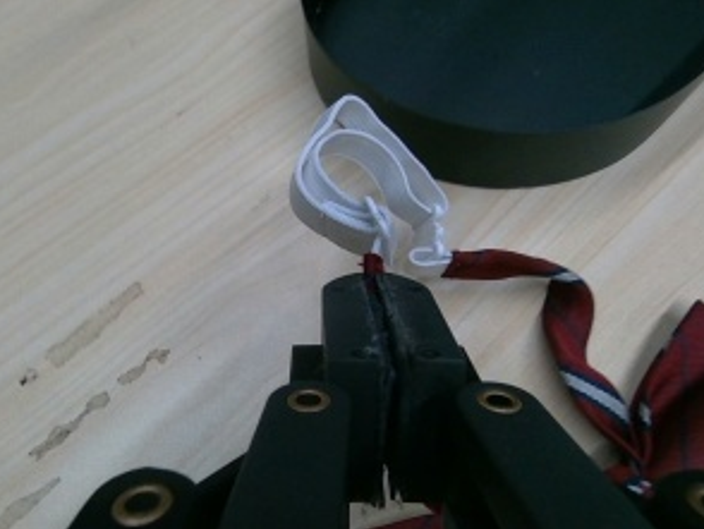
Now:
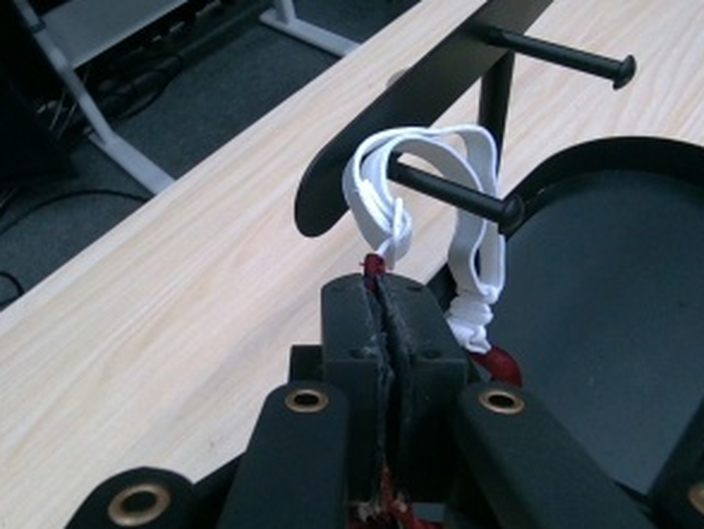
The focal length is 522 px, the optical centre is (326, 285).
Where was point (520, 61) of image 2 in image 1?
out of view
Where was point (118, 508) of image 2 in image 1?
on the gripper
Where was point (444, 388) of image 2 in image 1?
on the gripper
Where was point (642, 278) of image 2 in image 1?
out of view
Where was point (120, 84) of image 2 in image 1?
out of view
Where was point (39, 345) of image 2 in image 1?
out of view
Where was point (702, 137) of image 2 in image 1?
out of view
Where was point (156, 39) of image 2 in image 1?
out of view
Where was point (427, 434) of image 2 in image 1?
on the gripper
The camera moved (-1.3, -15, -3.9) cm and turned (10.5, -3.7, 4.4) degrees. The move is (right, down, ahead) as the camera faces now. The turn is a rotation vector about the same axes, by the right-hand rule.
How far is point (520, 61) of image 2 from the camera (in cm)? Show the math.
Same point in image 1: out of view, so can't triangulate
Estimated depth ~ 44.5 cm
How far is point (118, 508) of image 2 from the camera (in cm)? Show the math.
Same point in image 1: it moves with the camera, so can't triangulate
Estimated depth ~ 5.5 cm
